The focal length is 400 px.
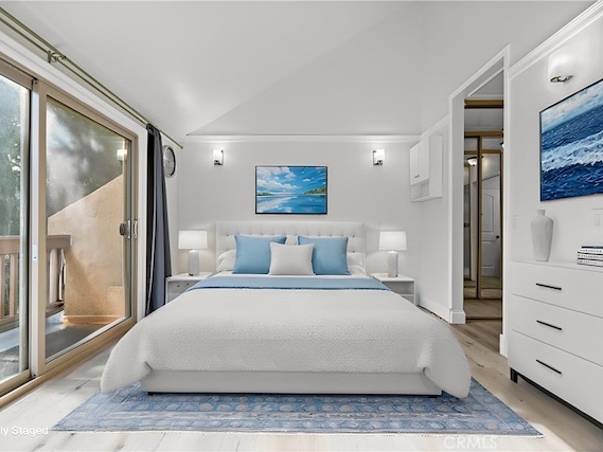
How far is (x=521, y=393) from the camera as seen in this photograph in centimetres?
250

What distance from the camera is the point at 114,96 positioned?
3434 millimetres

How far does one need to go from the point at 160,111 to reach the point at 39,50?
5.66 ft

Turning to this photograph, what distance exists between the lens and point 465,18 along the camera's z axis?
399cm

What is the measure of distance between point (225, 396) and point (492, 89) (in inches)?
162

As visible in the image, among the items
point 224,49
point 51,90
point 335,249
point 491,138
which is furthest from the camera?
point 491,138

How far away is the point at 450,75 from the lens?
4.33 metres

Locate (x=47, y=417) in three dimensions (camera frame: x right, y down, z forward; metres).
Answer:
(-1.33, 1.01, 2.06)

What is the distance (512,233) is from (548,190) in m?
0.54

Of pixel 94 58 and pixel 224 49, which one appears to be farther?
pixel 224 49

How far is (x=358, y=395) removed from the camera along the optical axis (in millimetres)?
2407

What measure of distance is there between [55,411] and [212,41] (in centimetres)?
298

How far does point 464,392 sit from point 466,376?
0.29ft

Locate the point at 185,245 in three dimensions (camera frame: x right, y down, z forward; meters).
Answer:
(-1.39, 0.23, 4.77)

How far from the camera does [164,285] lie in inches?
176

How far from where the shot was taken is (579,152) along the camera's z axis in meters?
2.42

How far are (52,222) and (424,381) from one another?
2.84 m

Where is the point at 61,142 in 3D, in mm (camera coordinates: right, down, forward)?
(-1852, -647, 3033)

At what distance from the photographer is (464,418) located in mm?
2127

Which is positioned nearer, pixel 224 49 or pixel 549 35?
pixel 549 35

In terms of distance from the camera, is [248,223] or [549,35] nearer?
[549,35]

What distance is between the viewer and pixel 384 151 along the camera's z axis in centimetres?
516

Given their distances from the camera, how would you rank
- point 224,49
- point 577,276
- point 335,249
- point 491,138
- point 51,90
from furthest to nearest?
point 491,138, point 335,249, point 224,49, point 51,90, point 577,276
